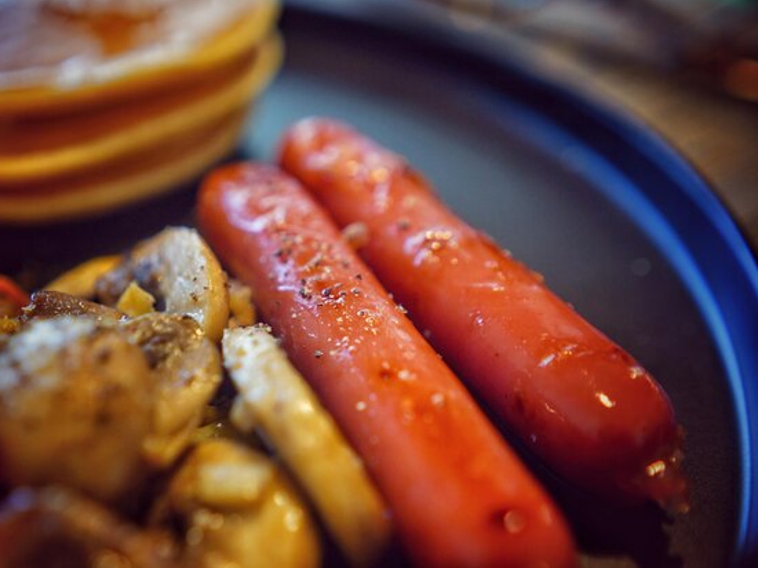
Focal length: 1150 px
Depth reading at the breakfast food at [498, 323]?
approximately 0.209 metres
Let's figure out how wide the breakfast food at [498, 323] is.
approximately 0.022 metres
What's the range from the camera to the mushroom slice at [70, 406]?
approximately 0.175 metres
